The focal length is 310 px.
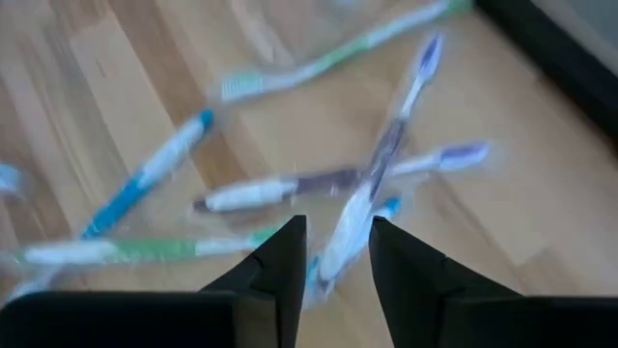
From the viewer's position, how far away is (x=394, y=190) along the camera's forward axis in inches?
7.73

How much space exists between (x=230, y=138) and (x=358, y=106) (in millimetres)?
91

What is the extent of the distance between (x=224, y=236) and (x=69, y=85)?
0.180 metres

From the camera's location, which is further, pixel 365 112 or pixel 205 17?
pixel 205 17

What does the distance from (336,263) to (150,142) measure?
0.510 feet

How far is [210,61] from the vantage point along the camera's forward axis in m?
0.237

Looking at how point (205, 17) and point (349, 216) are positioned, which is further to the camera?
point (205, 17)

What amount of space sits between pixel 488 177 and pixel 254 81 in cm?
16.7

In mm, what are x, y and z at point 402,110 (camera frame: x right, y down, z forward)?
(62, -43, 209)

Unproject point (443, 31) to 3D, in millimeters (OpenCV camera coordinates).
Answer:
(95, -101, 220)

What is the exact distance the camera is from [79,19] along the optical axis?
0.860ft

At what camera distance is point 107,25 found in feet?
0.844

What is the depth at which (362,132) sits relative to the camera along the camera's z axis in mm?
208

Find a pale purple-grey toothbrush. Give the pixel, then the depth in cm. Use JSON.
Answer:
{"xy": [372, 184], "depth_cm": 19.5}

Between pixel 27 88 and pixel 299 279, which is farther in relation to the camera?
pixel 27 88

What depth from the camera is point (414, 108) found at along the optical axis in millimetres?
208

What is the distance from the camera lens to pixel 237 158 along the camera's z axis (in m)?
0.214

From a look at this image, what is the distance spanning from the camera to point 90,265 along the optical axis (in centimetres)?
20.6
